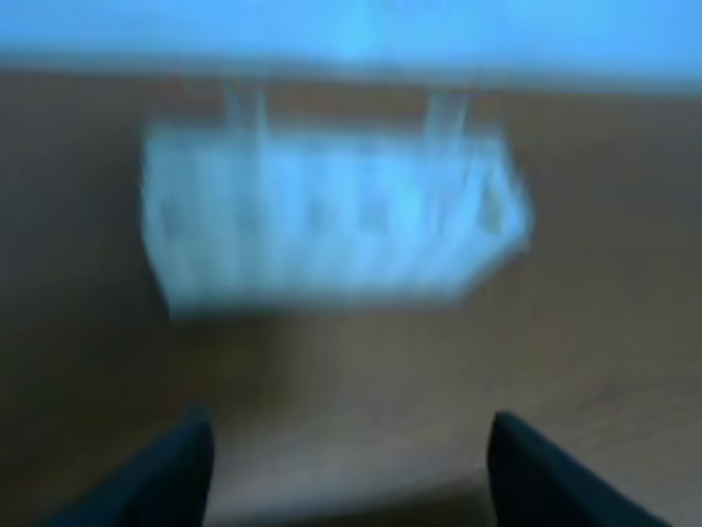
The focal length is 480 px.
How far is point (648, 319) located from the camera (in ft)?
1.127

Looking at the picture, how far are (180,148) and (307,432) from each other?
16.3 centimetres

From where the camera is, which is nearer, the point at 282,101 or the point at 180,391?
the point at 180,391

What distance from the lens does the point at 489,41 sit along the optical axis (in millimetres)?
371

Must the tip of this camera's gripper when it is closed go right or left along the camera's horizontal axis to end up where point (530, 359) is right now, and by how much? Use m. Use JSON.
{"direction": "right", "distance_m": 0.118}

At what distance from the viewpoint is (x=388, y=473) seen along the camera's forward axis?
0.856ft

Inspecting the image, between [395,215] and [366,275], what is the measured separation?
2.48 inches

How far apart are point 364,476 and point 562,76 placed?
1.228 ft

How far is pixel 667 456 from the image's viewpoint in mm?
304

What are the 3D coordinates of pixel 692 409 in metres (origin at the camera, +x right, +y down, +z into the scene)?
(0.233, 0.099, 0.322)

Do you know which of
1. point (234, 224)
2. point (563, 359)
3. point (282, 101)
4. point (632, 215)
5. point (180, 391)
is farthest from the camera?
point (632, 215)

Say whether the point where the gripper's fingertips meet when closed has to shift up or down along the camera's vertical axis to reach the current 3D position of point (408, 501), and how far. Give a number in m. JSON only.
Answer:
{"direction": "down", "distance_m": 0.094}

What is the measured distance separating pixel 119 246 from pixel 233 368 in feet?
0.333

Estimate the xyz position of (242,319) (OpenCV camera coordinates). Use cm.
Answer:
(-6.5, 3.4, 28.1)

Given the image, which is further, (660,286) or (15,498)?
(660,286)

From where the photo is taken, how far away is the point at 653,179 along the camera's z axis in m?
0.402

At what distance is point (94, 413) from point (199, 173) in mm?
139

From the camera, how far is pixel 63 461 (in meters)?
0.232

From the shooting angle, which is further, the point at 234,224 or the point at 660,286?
the point at 660,286

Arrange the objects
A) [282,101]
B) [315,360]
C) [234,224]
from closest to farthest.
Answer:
[234,224] → [315,360] → [282,101]

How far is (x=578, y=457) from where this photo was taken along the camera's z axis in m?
0.290

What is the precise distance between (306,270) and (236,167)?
0.079 m

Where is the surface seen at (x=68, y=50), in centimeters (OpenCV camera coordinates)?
(-19.5, -14.6, 32.2)

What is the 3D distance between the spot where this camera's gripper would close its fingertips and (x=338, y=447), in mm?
178

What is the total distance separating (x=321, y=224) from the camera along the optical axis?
22.9 centimetres

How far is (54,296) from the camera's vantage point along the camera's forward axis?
10.41 inches

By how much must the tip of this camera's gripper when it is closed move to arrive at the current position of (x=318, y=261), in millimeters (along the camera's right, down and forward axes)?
(-18, -37, 169)
